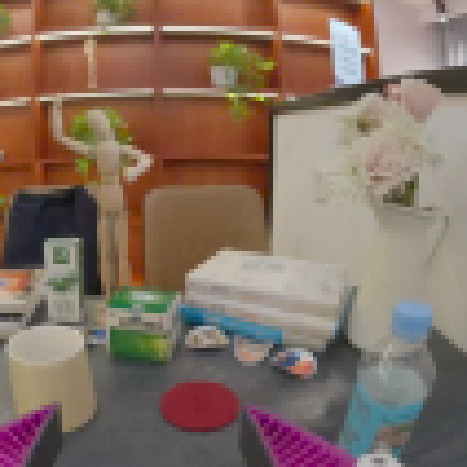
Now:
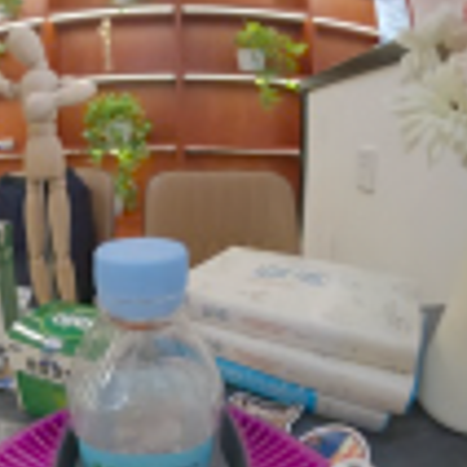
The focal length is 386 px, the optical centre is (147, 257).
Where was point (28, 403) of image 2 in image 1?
[115, 349]
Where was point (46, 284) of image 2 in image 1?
[111, 277]
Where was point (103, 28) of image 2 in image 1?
[87, 47]
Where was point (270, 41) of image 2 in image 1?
[242, 59]
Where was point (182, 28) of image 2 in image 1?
[161, 46]
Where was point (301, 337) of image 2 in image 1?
[271, 300]
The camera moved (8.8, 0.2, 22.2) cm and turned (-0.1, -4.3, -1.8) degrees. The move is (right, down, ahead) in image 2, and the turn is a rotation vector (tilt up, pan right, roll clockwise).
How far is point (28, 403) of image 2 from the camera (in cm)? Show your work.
Match in image 1: (115, 349)
Lens distortion: too large to triangulate
Estimated depth ≈ 28.5 cm
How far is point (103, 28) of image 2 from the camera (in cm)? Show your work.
Match in image 1: (87, 47)
Lens distortion: too large to triangulate
Estimated depth ≈ 201.9 cm
